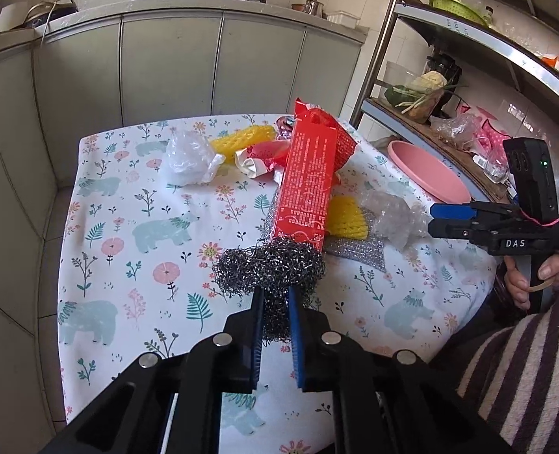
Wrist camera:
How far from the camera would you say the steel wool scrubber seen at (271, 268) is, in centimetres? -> About 13.2 cm
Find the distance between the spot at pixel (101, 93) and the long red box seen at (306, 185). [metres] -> About 0.956 m
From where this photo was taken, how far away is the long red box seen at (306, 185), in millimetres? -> About 197 mm
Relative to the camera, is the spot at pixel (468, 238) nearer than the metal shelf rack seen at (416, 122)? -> Yes
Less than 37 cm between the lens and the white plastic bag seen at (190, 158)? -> Yes
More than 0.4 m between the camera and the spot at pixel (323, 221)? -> No
